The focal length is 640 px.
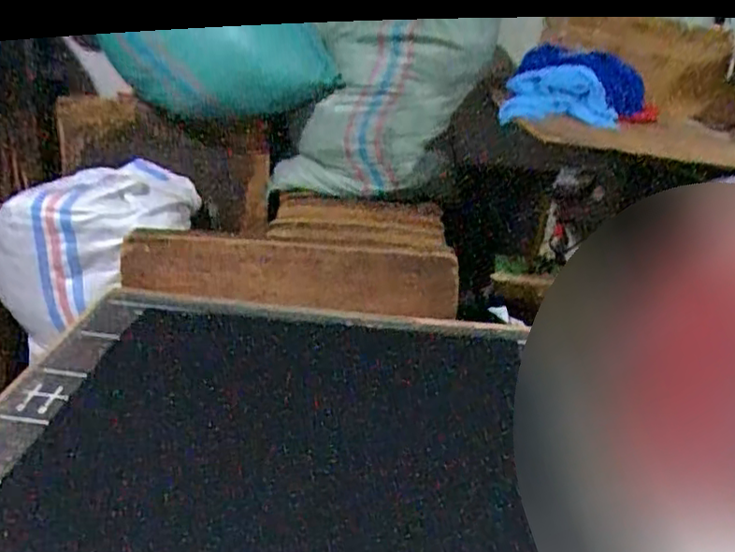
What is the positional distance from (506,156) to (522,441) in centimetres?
90.3

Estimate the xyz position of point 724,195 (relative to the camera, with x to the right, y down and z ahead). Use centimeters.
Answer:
(78.5, -17.8, 141.1)

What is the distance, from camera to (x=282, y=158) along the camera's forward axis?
181.4 cm

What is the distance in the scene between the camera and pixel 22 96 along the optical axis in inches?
69.75

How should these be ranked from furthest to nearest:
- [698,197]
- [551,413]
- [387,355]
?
[551,413] → [698,197] → [387,355]

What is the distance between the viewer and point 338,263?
1.669 metres

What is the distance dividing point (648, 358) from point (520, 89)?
809 millimetres

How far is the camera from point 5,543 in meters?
0.655

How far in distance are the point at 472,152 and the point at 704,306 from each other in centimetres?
73.8

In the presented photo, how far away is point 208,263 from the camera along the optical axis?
57.76 inches

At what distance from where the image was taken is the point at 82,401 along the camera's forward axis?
2.758ft

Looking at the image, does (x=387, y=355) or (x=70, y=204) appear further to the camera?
(x=70, y=204)

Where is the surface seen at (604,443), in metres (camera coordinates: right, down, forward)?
(0.710, 0.500, 1.922)

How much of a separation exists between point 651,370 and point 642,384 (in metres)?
0.062

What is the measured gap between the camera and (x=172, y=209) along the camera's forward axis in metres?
1.596

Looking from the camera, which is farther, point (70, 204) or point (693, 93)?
point (693, 93)

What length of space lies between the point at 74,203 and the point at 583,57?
4.121ft

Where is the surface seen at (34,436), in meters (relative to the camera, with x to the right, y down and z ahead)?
(-0.406, 0.195, 0.782)

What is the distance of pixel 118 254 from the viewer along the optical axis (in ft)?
4.912

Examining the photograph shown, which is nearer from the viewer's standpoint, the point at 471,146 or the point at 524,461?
the point at 471,146

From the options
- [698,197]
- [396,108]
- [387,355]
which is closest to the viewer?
[387,355]

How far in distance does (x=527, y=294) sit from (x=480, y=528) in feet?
3.866

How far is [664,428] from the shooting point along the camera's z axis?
183.6 centimetres
